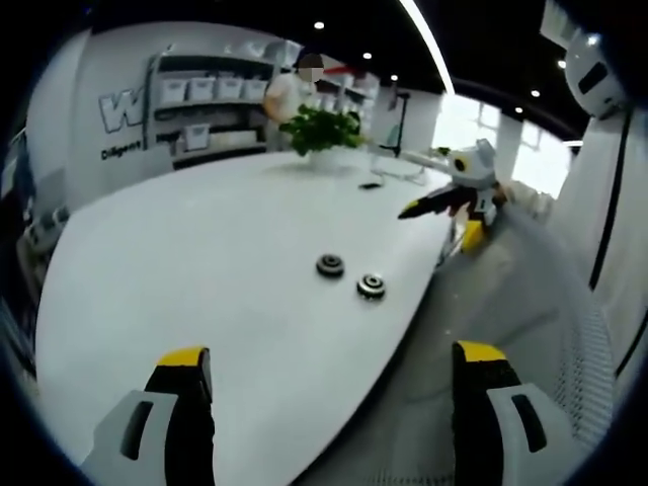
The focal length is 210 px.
1. Say the depth of pixel (220, 312). (Unit: mm) Roughly is fine.
242
2. At what distance from the camera does pixel (308, 309) appear, in mm? Roughly is fine.
269
3. Estimate the distance that separates pixel (375, 302) and pixel (220, 312). (Unit: mm) Roughly is fine.
210
4. How far from the camera would you say pixel (473, 178) is, in mm? Roughly is fine.
265
5. If you stretched a string from pixel (441, 85) straight to pixel (177, 312), how long would it be, in mm? Roughly is fine.
5981
6. Report the depth value at pixel (441, 85). (Unit: mm) Roughly is fine.
3547
7. What distance is pixel (439, 229) from the camera at, in mm? Roughly is fine.
543
8. What distance is pixel (177, 312) from the camera at, in mm? Roughly is fine.
225
